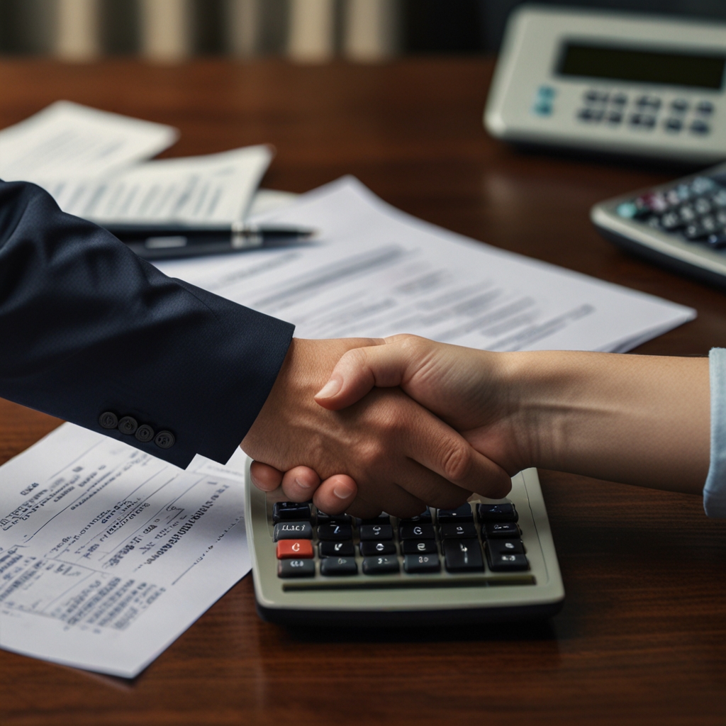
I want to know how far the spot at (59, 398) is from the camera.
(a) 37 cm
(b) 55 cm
(b) 55 cm
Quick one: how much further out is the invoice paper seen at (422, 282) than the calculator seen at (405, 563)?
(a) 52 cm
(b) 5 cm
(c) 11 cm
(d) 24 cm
(d) 24 cm
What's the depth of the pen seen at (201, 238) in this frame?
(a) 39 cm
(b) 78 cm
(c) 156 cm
(b) 78 cm
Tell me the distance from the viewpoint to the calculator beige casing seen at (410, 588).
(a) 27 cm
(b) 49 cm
(b) 49 cm
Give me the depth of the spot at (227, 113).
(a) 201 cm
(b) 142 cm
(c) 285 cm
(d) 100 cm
(d) 100 cm
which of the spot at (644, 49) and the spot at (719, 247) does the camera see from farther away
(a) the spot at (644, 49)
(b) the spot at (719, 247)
(a) the spot at (644, 49)
